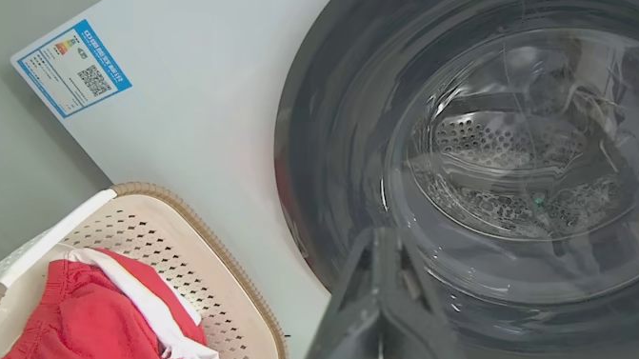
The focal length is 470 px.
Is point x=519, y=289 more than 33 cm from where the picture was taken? Yes.
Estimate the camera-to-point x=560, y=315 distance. Around 46.7 cm.
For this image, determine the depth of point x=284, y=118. Around 39.8 cm.
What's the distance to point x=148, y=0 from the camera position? Around 40.5 cm.
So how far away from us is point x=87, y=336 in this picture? Around 41.2 cm.
